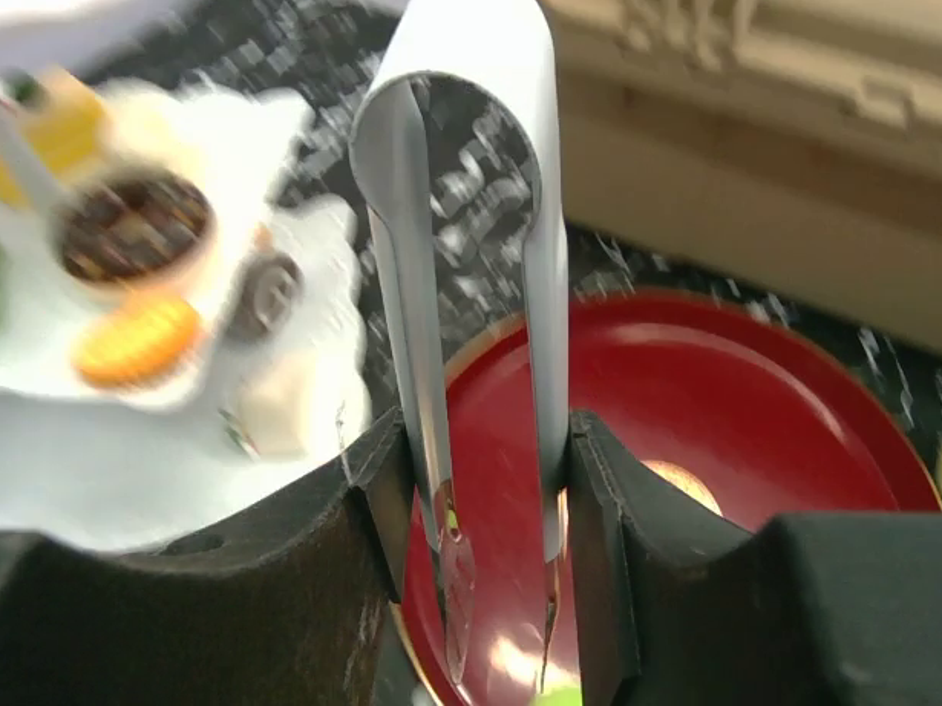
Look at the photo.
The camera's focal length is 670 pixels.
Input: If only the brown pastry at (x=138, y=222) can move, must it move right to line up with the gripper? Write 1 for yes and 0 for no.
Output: 1
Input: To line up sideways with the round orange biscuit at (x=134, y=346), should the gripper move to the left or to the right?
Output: left
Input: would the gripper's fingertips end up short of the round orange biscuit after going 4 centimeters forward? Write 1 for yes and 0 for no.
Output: 1
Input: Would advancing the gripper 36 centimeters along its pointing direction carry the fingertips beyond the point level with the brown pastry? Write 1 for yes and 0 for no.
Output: 1
